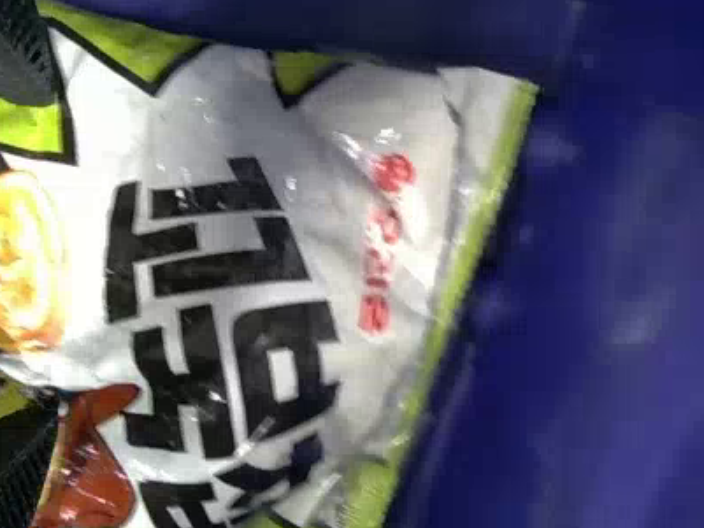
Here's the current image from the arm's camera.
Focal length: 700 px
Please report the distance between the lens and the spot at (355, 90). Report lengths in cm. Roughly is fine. 16 cm
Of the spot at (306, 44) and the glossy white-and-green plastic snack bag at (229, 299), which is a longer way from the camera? the spot at (306, 44)
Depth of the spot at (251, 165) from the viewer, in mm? 157 mm
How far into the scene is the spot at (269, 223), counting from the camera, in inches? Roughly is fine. 6 in
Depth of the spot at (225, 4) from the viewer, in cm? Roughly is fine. 18 cm
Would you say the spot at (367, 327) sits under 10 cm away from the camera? no
